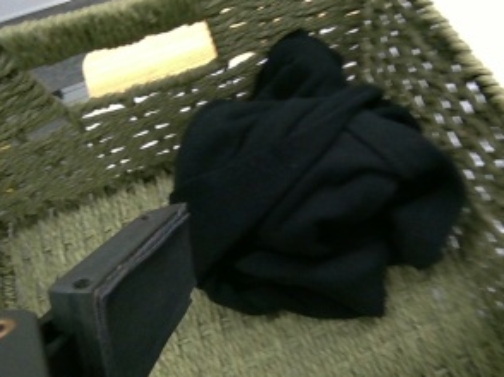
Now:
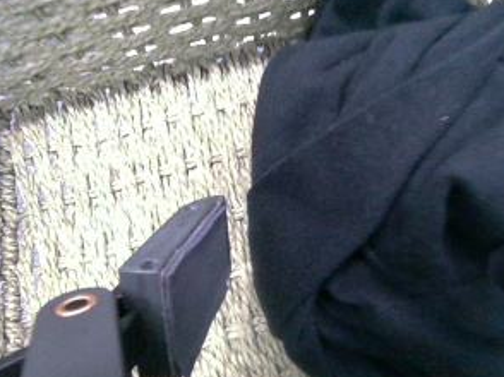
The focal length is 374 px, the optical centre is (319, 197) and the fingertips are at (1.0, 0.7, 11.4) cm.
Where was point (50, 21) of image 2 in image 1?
[49, 155]
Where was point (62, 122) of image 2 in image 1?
[54, 226]
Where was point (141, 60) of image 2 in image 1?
[118, 170]
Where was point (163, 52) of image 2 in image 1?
[135, 162]
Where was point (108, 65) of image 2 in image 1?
[92, 177]
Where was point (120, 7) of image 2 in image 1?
[102, 138]
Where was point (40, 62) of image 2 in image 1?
[37, 183]
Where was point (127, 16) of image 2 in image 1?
[107, 143]
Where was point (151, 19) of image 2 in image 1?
[126, 142]
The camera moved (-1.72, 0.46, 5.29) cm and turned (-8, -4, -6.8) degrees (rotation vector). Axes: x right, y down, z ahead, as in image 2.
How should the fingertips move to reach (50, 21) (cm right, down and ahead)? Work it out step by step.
Same point in image 1: (49, 155)
Lens distortion: small
Corrected for the turn = (49, 155) rotated by (8, 4, 6.8) degrees = (89, 74)
Parallax in y = 74 - 21 = 53 px
Pixels from centre = 74 - 197 = -123 px
Depth = (focal length * move down - pixels from centre * move ahead) / parallax = (374 * 0.46 - (-123) * 5.29) / 53 = (172.04 - (-650.67)) / 53 = 822.71 / 53 = 15.5 cm
Right of the camera ~ -11.3 cm
Down from the camera ~ -7.4 cm
From the fingertips = (right, down, depth) - fingertips = (-11.3, -7.4, 15.5) - (1.0, 0.7, 11.4) = (-12.3, -8.1, 4.1) cm
Between the fingers? no
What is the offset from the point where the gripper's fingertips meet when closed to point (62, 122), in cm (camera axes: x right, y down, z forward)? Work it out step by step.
Same point in image 1: (54, 226)
Lens distortion: small
Corrected for the turn = (54, 226) rotated by (8, 4, 6.8) degrees = (92, 145)
Parallax in x = 92 - 62 = 30 px
Pixels from centre = 92 - 319 = -227 px
Depth = (focal length * move right - pixels from centre * move ahead) / parallax = (374 * (-1.72) - (-227) * 5.29) / 30 = (-643.28 - (-1200.83)) / 30 = 557.55 / 30 = 18.6 cm
Right of the camera = (x - centre x) * depth / focal length = (62 - 319) * 18.6 / 374 = -12.8 cm
Down from the camera = (y - centre y) * depth / focal length = (122 - 197) * 18.6 / 374 = -3.7 cm
From the fingertips = (right, down, depth) - fingertips = (-12.8, -3.7, 18.6) - (1.0, 0.7, 11.4) = (-13.8, -4.4, 7.2) cm
Between the fingers? no
